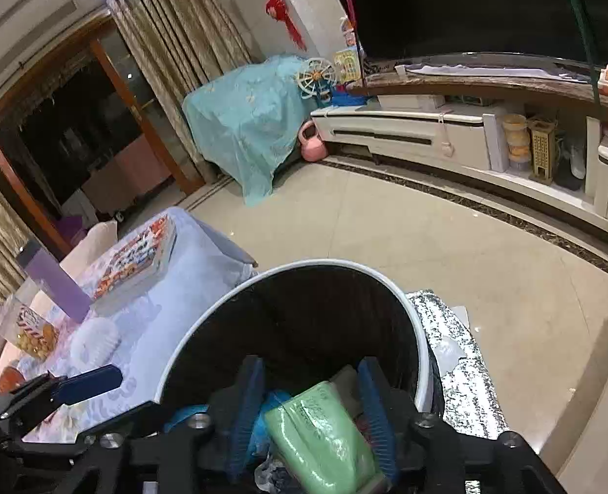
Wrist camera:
Q1. Find the distance between the spot at pixel (x=279, y=106) and the camera. Answer in a sentence.
A1. The camera is 1.71m from the spot at pixel (x=279, y=106).

Q2. At what distance from the camera does the spot at pixel (x=259, y=93) appear? Tell me briefly.
A2. Close to 1.78m.

Q3. Which is at a greater distance from the camera, the spot at pixel (x=442, y=174) or the spot at pixel (x=101, y=203)? Answer in a sentence.
A3. The spot at pixel (x=101, y=203) sits farther back.

Q4. How far back from the lens is the spot at pixel (x=272, y=65)? Answer in a sentence.
A4. The spot at pixel (x=272, y=65) sits about 1.82m away.

Q5. Which of the spot at pixel (x=190, y=46) and the spot at pixel (x=81, y=111) is at the greater distance from the camera? Tell me briefly.
A5. Farther: the spot at pixel (x=81, y=111)

Q6. Give an estimate of the distance between the spot at pixel (x=81, y=111) and the spot at pixel (x=442, y=174). Answer in a sentence.
A6. I get 3.65m.

Q7. Between the spot at pixel (x=101, y=203) and the spot at pixel (x=272, y=65), what's the distance? Tell me briefly.
A7. Estimated: 2.89m.

